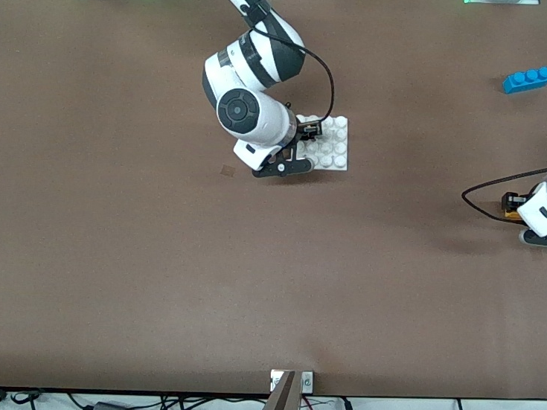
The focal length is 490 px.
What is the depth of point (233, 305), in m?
1.016
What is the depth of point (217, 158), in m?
1.123
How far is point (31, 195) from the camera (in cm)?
109.0
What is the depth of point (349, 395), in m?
0.951
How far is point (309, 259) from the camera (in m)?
1.046
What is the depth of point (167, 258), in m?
1.044
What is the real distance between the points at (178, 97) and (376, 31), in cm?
52.2
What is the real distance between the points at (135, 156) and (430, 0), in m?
0.837
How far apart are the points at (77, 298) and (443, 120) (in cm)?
90.5
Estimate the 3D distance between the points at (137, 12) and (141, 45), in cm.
10.1
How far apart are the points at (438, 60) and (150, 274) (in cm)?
84.2
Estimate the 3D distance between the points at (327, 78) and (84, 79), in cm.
59.6
